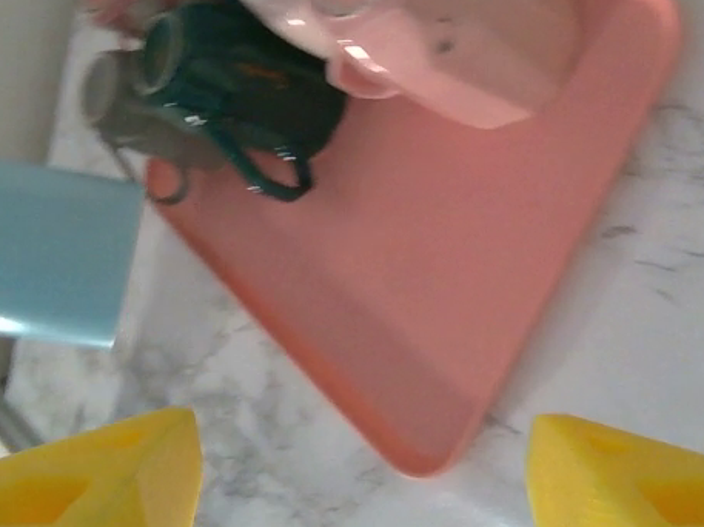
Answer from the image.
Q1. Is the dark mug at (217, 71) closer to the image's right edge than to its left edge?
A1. no

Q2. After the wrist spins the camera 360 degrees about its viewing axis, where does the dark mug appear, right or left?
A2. left

